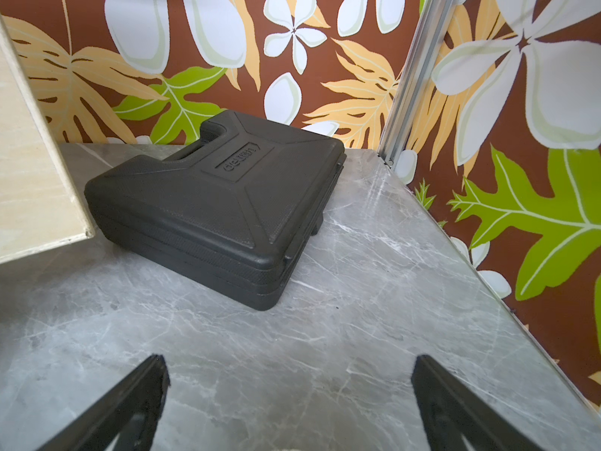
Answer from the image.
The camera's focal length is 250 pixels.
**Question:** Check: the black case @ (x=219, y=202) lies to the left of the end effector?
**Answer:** Yes.

